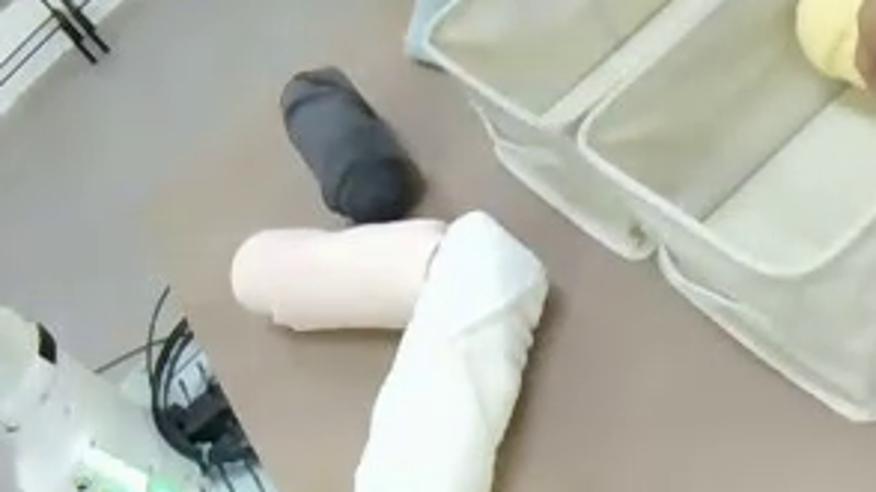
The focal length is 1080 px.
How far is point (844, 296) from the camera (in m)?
0.535
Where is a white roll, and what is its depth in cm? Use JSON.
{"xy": [424, 481], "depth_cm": 65.0}
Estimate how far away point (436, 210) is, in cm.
91.0
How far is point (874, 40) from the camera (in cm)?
60.0
